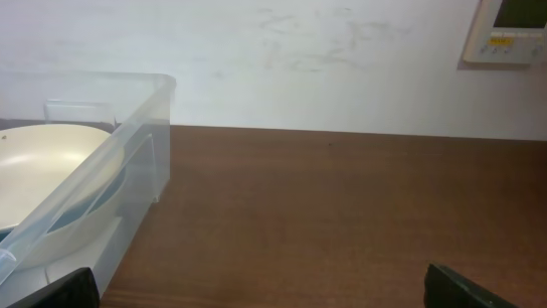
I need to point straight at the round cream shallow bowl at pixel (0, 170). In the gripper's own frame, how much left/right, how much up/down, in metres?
0.299 metres to the left; 0.091 metres down
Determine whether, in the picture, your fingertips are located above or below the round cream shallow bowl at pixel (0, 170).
below
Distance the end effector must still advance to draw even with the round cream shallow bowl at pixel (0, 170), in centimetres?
about 26.9 centimetres
